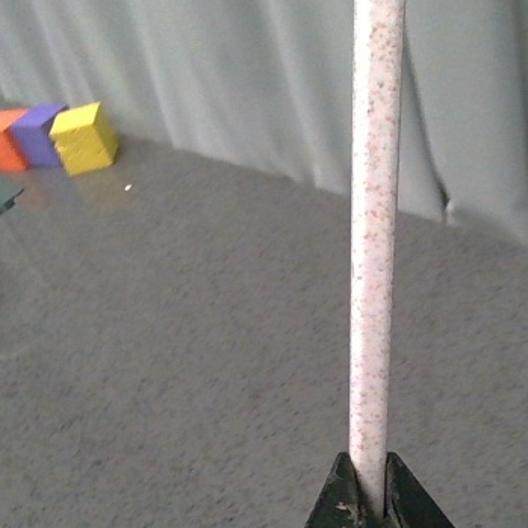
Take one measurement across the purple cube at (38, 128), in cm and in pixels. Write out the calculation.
True size: about 7.7 cm
Edge pixels: (38, 106), (38, 165)
Size in the image = 165 - 106 = 59 px
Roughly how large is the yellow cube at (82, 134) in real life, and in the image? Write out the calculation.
True size: about 8.1 cm
Edge pixels: (71, 109), (97, 169)
Size in the image = sqrt((97 - 71)^2 + (169 - 109)^2) = 65 px
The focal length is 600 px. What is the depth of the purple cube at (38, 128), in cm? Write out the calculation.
Distance = focal length * true size / size in the image = 600 * 7.7 / 59 = 78.3 cm
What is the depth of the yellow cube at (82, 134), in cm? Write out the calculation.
Distance = focal length * true size / size in the image = 600 * 8.1 / 65 = 74.8 cm
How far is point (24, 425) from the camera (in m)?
0.472
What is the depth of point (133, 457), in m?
0.423
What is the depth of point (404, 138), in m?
0.498
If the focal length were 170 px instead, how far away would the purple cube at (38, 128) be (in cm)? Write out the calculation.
Distance = focal length * true size / size in the image = 170 * 7.7 / 59 = 22.2 cm
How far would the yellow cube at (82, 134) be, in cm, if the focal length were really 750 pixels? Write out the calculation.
Distance = focal length * true size / size in the image = 750 * 8.1 / 65 = 93.5 cm
